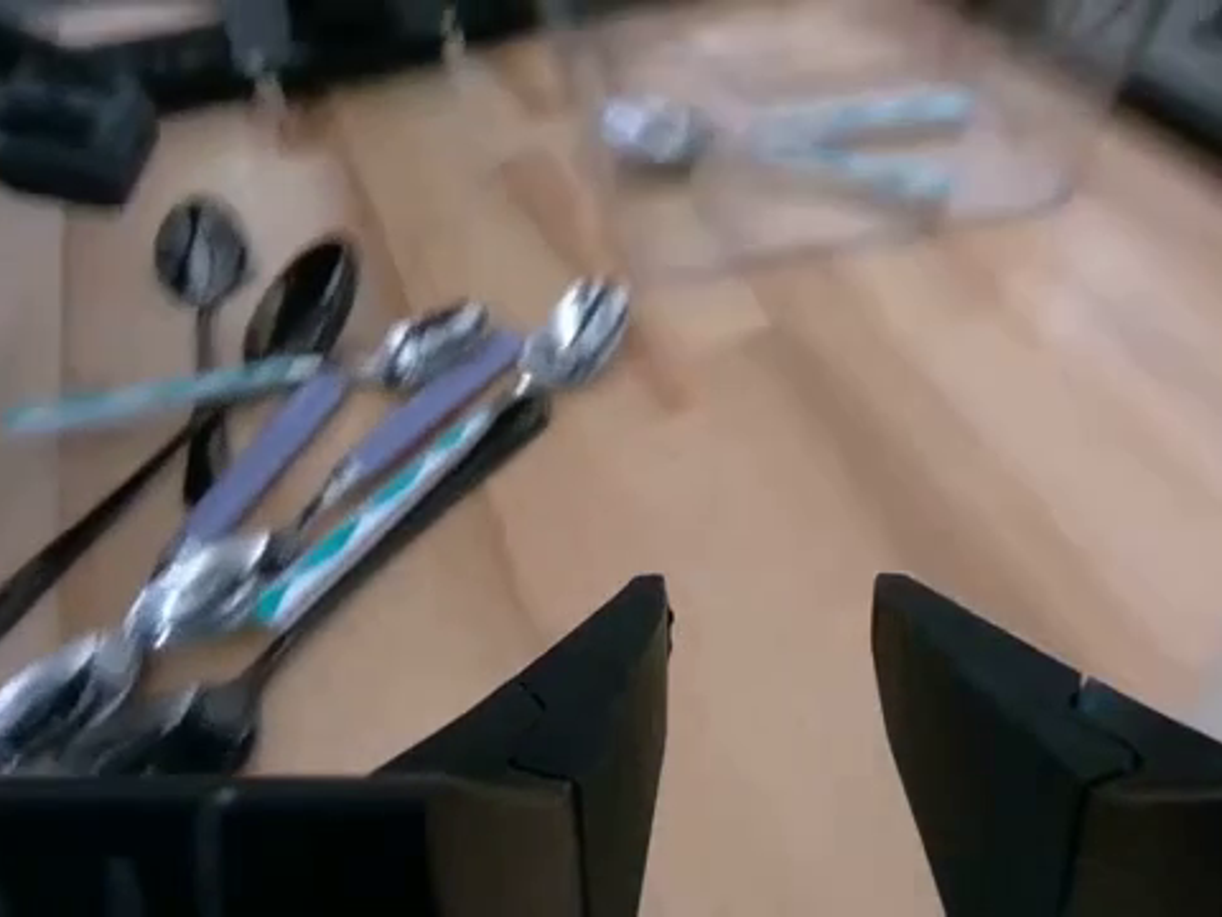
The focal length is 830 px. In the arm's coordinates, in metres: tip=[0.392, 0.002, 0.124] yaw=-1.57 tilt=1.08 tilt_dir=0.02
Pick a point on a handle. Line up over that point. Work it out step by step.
Handle: at (80, 411)
Spot straight below the gripper: (761, 884)
Error right in the picture ≈ -0.260 m
Error up in the picture ≈ 0.166 m
Picture right, in the arm's axes = (cos(yaw), sin(yaw)) = (cos(-1.57), sin(-1.57)) = (0.001, -1.000)
Picture up, in the arm's axes = (-sin(yaw), cos(yaw)) = (1.000, 0.001)
Move = error right * picture right + error up * picture up = -0.260 * (0.001, -1.000) + 0.166 * (1.000, 0.001) = (0.166, 0.260) m
New position = tip + move = (0.392, 0.002) + (0.166, 0.260) = (0.558, 0.262) m
Length of the move = sqrt(0.166^2 + 0.260^2) = 0.308 m
Lined up before the move (within 0.02 m)? 0.308 >= 0.02, so no
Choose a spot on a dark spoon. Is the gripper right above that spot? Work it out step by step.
Dark spoon: at (299, 317)
Spot straight below the gripper: (761, 884)
Error right in the picture ≈ -0.177 m
Error up in the picture ≈ 0.199 m
Picture right, in the arm's axes = (cos(yaw), sin(yaw)) = (cos(-1.57), sin(-1.57)) = (0.001, -1.000)
Picture up, in the arm's axes = (-sin(yaw), cos(yaw)) = (1.000, 0.001)
Move = error right * picture right + error up * picture up = -0.177 * (0.001, -1.000) + 0.199 * (1.000, 0.001) = (0.199, 0.177) m
New position = tip + move = (0.392, 0.002) + (0.199, 0.177) = (0.591, 0.179) m
Length of the move = sqrt(0.199^2 + 0.177^2) = 0.266 m
Lined up (within 0.02 m)? 0.266 >= 0.02, so no
